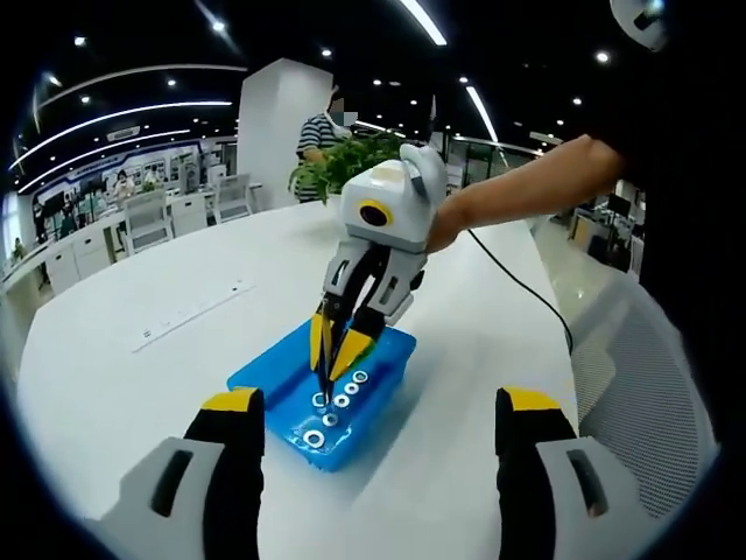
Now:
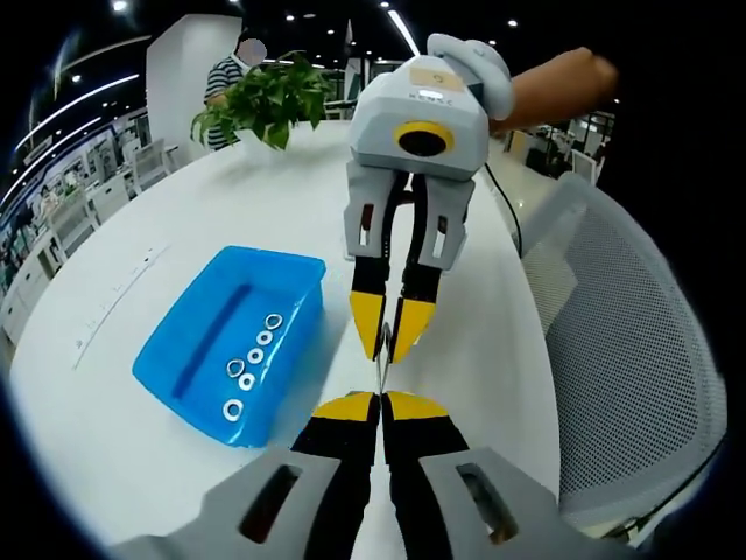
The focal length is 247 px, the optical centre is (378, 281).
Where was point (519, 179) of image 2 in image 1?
[580, 268]
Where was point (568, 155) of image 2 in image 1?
[628, 241]
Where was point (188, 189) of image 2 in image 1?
[276, 235]
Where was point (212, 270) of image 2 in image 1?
hidden
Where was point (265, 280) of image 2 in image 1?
hidden
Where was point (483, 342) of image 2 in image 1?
hidden
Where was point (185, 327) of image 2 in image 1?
[282, 361]
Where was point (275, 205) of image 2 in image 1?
hidden
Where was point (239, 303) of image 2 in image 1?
hidden
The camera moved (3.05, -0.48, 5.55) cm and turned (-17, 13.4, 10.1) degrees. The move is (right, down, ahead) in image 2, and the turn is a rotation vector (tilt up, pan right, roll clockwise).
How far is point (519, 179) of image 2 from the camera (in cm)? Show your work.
In image 1: (580, 268)
Lens distortion: too large to triangulate
Depth by eye ≈ 335.4 cm
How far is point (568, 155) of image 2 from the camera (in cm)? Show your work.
In image 1: (628, 241)
Lens distortion: too large to triangulate
Depth by eye ≈ 338.1 cm
